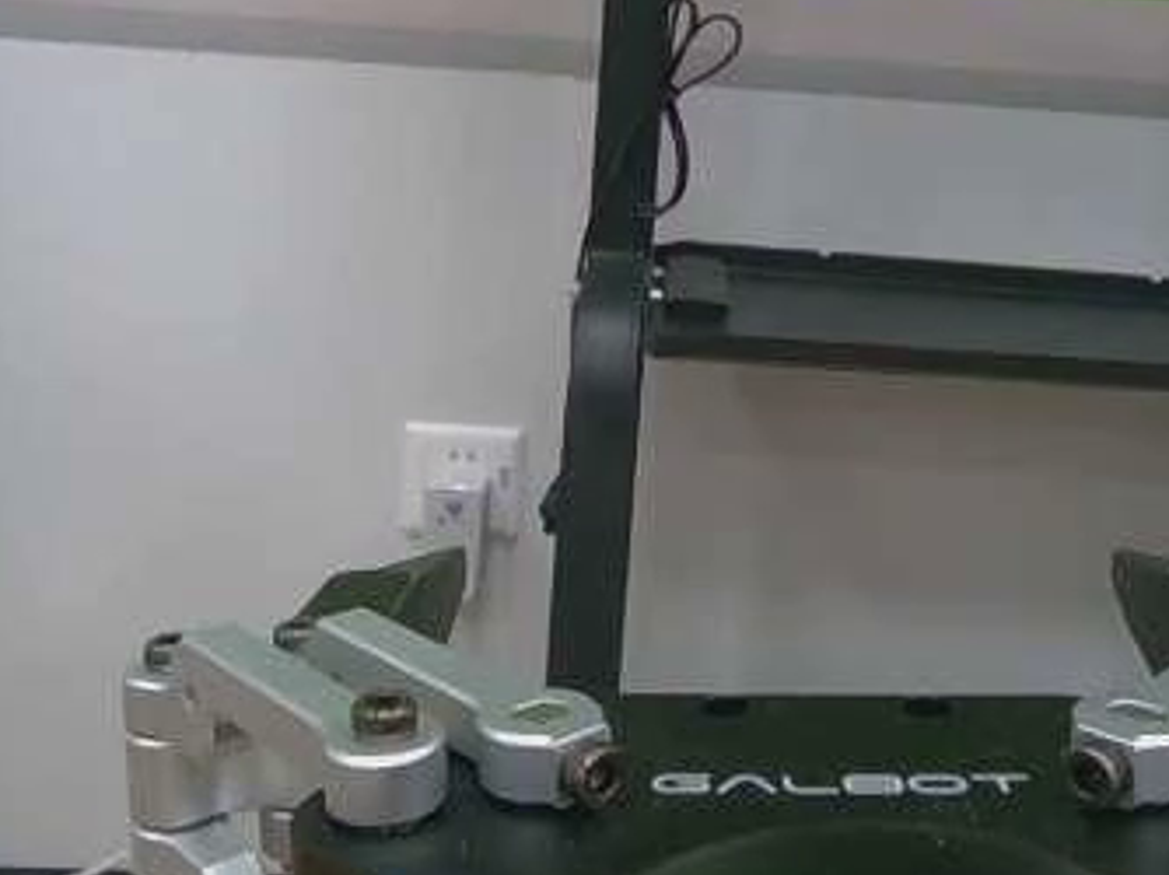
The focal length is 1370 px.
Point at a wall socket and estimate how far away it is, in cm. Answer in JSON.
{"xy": [442, 453], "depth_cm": 99.6}
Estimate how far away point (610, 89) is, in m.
0.833
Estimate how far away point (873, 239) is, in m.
0.999
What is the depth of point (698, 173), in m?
0.983
